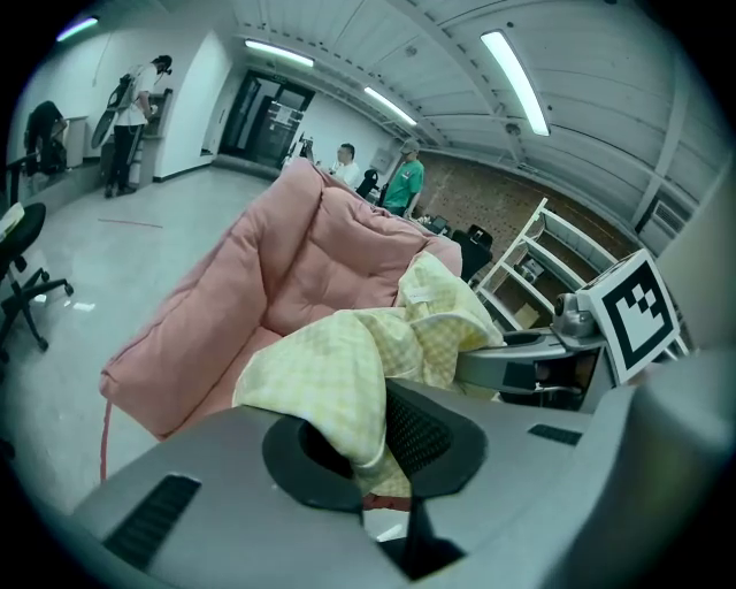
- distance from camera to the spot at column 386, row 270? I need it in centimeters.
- approx. 54.6 centimeters
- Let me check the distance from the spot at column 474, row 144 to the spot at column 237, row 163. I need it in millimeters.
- approx. 5048 millimeters
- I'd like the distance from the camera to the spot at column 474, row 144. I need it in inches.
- approx. 100.4 inches
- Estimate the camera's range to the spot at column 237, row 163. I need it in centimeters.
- approx. 274.9 centimeters
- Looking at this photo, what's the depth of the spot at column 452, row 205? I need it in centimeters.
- approx. 309.9 centimeters
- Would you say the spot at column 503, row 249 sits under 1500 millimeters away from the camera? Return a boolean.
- false
